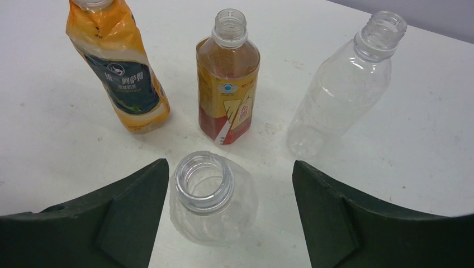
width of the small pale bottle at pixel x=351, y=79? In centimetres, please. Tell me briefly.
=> The breadth of the small pale bottle at pixel x=351, y=79 is about 6.1cm.
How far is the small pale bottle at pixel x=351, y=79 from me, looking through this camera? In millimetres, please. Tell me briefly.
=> The distance from the camera to the small pale bottle at pixel x=351, y=79 is 205mm.
